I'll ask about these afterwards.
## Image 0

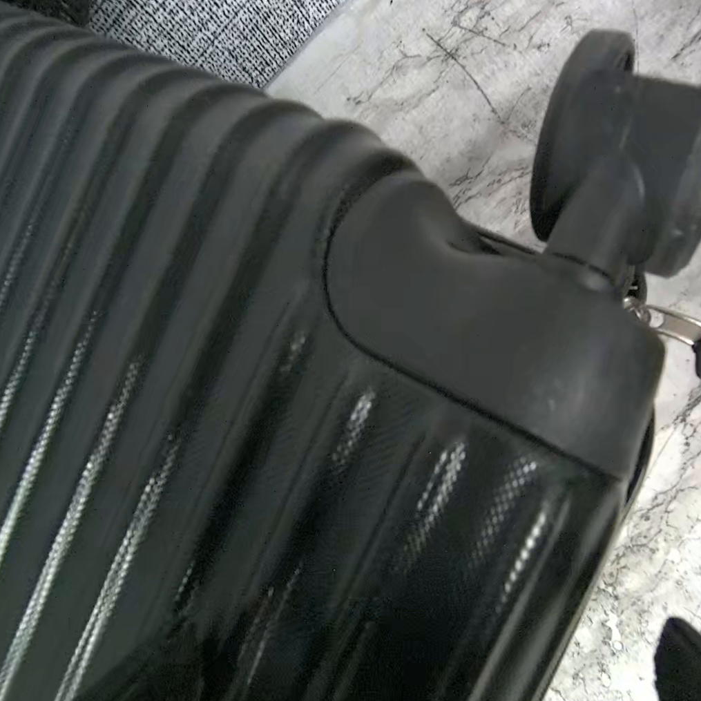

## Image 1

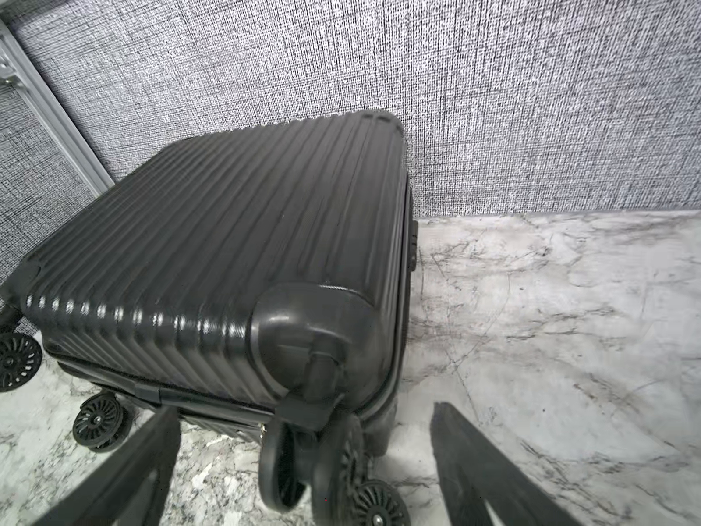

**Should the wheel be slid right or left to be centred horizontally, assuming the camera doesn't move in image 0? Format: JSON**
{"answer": "left"}

